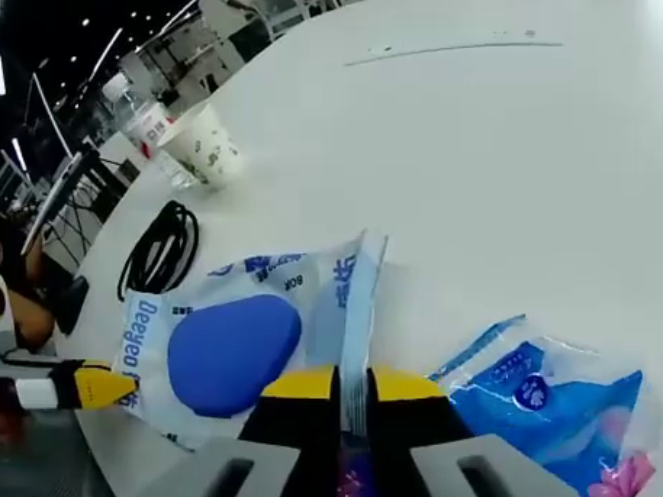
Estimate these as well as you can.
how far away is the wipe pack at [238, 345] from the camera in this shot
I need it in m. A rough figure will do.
0.16
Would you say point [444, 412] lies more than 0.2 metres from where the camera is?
no
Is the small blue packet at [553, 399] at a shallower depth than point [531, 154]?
yes
